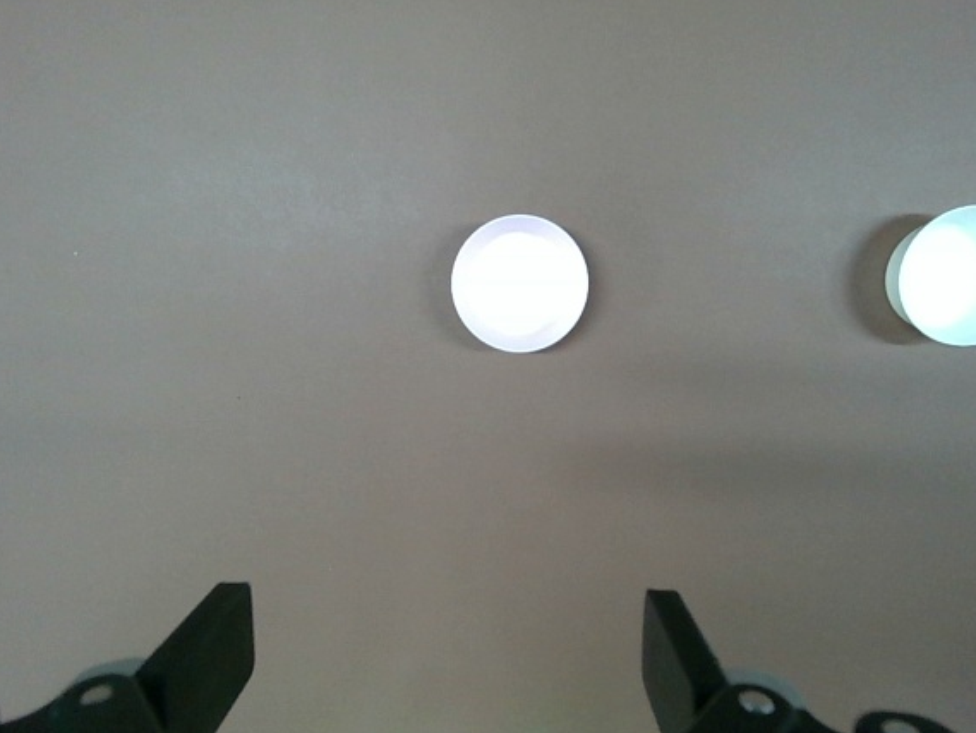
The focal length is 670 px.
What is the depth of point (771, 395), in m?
0.631
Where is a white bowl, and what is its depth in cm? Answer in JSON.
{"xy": [966, 278], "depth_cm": 59.0}
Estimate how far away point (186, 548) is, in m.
0.677
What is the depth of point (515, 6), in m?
0.588
